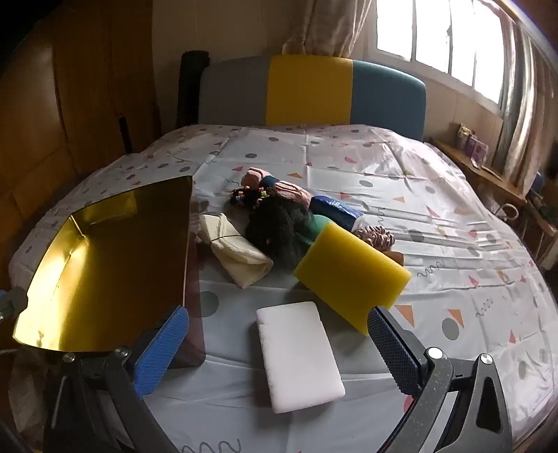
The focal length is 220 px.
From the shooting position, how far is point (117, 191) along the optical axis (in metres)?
0.411

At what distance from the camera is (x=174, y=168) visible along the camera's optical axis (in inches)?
18.41

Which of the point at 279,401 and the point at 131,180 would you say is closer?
the point at 279,401

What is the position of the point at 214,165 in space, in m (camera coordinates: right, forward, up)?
(-0.146, 0.463, 0.181)

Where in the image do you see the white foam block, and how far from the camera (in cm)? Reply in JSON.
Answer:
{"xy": [298, 351], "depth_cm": 15.7}

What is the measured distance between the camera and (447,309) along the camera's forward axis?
20.0cm

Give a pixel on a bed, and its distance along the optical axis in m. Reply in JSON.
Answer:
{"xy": [348, 167], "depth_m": 0.481}

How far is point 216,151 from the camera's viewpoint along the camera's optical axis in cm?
53.6

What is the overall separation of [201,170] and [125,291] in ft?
1.044

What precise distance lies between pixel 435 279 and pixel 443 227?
153 mm

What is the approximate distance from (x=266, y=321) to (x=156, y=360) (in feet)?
0.390

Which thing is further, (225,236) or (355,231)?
(355,231)

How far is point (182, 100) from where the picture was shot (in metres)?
0.931

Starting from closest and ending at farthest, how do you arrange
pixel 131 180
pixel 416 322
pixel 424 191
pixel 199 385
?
pixel 199 385, pixel 416 322, pixel 424 191, pixel 131 180

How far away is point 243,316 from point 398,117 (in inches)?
39.64

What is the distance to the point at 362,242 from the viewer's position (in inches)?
7.64

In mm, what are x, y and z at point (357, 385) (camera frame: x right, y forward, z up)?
(71, 149, -126)

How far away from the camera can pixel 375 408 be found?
0.131 m

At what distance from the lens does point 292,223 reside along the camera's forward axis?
9.03 inches
